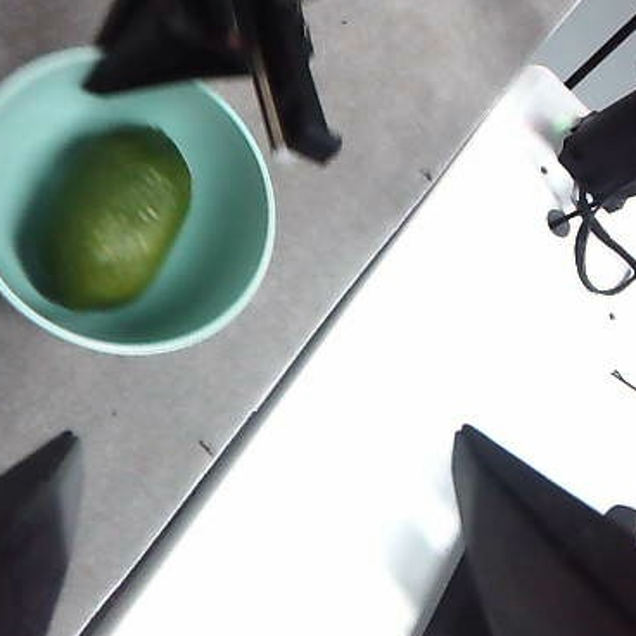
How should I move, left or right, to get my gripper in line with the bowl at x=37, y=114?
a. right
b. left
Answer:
b
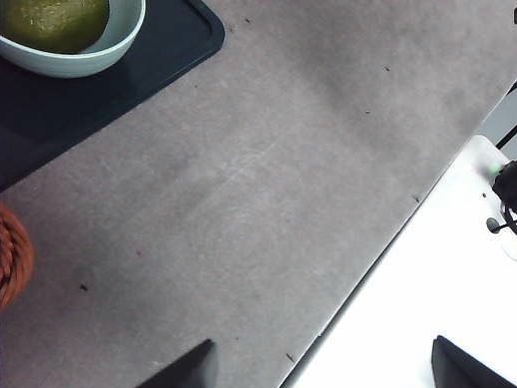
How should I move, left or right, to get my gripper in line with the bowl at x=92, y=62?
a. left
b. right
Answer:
a
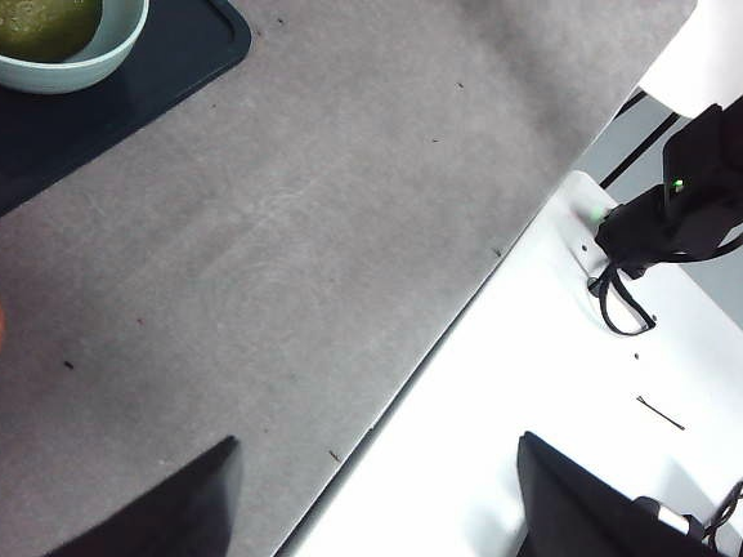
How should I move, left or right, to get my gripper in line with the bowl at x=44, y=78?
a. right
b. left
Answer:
b
